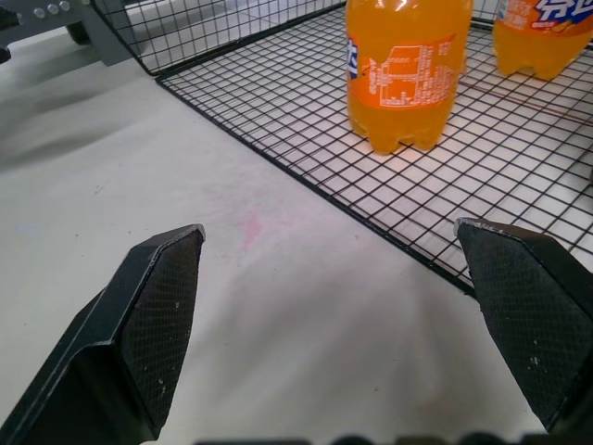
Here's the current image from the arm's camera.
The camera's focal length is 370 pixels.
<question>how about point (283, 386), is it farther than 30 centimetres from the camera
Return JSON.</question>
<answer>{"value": false}</answer>
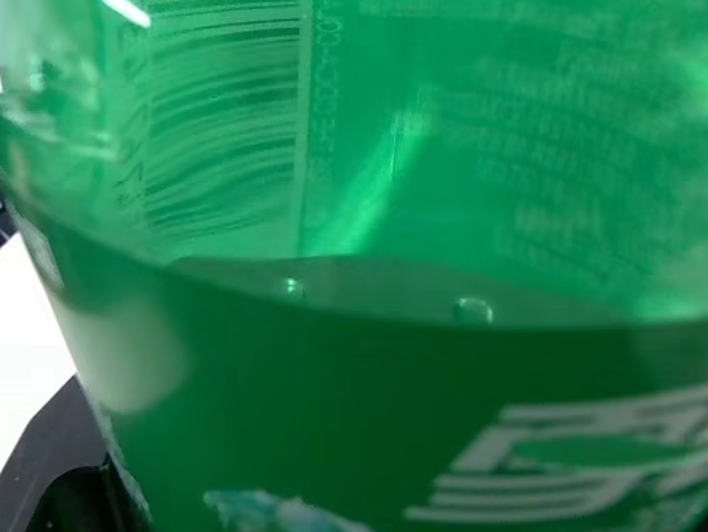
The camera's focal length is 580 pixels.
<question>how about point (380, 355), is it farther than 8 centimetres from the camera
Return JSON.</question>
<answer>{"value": false}</answer>
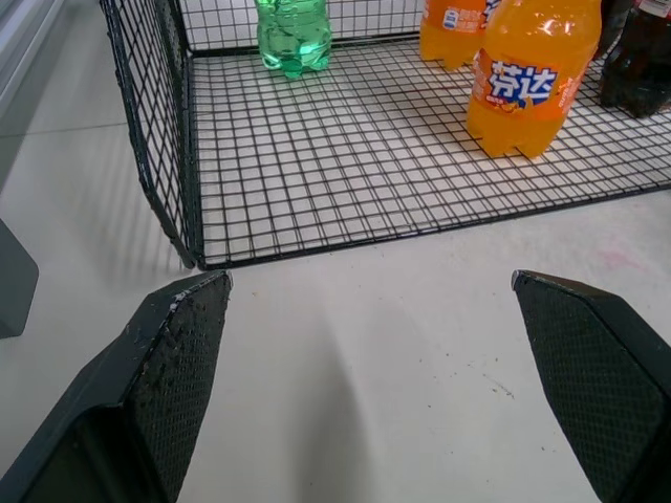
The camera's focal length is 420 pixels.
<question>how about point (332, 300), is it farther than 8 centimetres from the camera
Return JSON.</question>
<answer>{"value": true}</answer>
